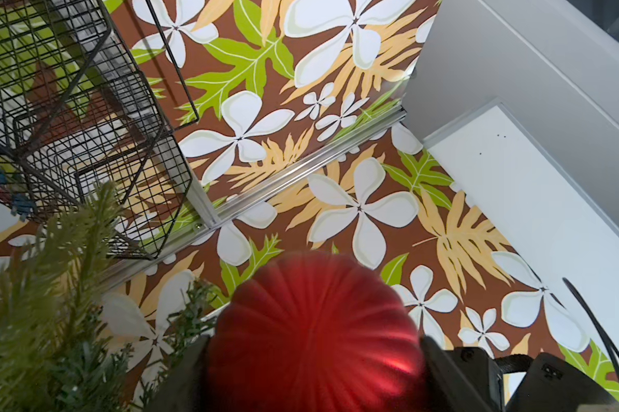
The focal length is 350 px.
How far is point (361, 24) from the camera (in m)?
0.579
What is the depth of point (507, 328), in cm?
70.6
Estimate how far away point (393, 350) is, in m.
0.073
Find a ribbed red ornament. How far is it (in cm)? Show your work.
Pixel: (314, 359)
Opposite edges: (207, 363), (424, 363)
Apparent size = 424 - 207 = 217 px
Real size ~ 4.6 cm
Depth = focal length * real size / apparent size = 350 * 4.6 / 217 = 7.4 cm
